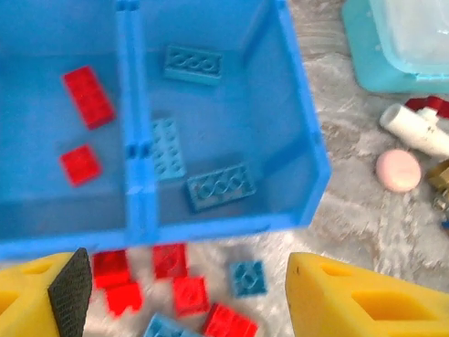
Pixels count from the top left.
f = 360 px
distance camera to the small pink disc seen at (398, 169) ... 0.400 meters
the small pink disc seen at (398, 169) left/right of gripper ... Right
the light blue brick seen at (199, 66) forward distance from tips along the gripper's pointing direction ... 0.339 meters
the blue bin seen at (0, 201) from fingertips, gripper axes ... Left 0.181 meters, down 0.135 meters, forward 0.218 meters
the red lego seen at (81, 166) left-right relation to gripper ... Left
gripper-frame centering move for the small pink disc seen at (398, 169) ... Right 0.241 meters, down 0.133 meters
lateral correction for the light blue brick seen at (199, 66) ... Right
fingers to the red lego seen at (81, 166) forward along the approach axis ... 0.236 meters
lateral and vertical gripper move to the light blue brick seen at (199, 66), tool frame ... Right 0.016 meters, down 0.032 meters
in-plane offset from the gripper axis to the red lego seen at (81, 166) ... Left 0.102 meters, down 0.106 meters
